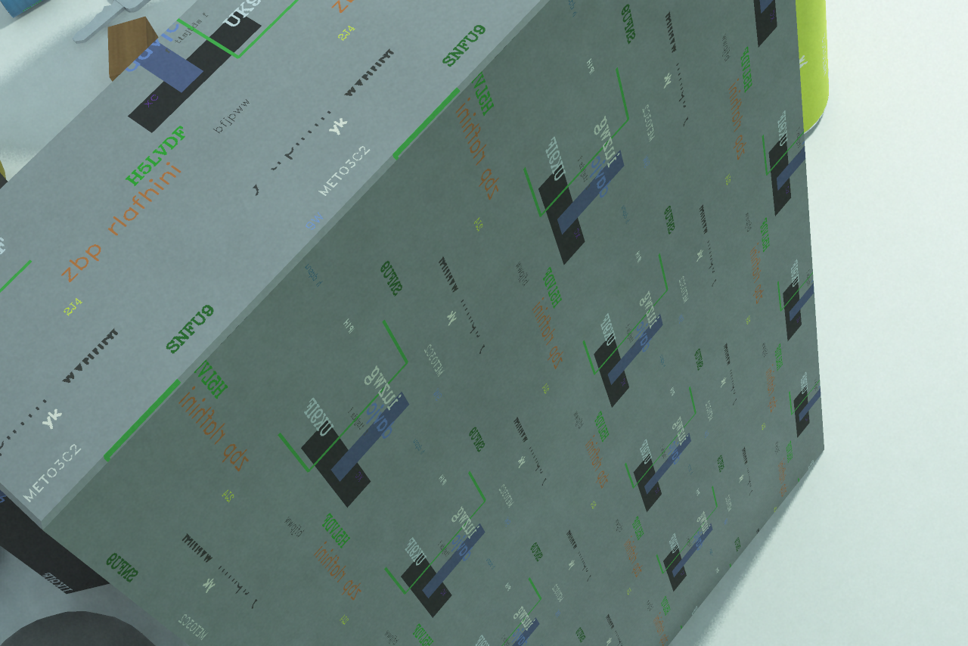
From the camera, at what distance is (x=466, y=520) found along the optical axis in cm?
32.7

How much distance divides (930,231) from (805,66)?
0.251 feet

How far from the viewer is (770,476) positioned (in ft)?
1.579

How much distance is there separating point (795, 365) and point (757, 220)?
92 mm

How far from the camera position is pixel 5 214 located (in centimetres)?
25.1

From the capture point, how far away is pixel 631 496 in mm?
396

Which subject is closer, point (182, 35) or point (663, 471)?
point (182, 35)

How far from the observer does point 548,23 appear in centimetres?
25.2

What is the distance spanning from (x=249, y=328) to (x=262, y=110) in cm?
4.1

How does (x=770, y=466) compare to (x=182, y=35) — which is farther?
(x=770, y=466)

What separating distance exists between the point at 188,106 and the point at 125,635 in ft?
0.916

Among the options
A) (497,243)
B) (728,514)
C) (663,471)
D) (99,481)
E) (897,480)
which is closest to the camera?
(99,481)

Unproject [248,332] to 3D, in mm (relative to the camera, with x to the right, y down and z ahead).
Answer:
(-37, 1, 233)

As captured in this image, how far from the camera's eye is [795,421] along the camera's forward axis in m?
0.472

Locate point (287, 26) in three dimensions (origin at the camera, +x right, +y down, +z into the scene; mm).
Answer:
(-34, -52, 258)

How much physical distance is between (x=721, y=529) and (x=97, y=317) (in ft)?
0.921

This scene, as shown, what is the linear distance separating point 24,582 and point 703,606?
256 mm

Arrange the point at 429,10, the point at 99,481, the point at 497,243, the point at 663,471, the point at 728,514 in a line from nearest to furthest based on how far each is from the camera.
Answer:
the point at 99,481 < the point at 429,10 < the point at 497,243 < the point at 663,471 < the point at 728,514

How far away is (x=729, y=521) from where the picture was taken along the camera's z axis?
473 millimetres

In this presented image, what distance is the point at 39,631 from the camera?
47.9 centimetres

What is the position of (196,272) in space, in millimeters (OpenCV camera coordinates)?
(-46, -8, 236)

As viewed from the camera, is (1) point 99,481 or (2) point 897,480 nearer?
(1) point 99,481

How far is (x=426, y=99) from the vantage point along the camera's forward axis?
24.3 cm
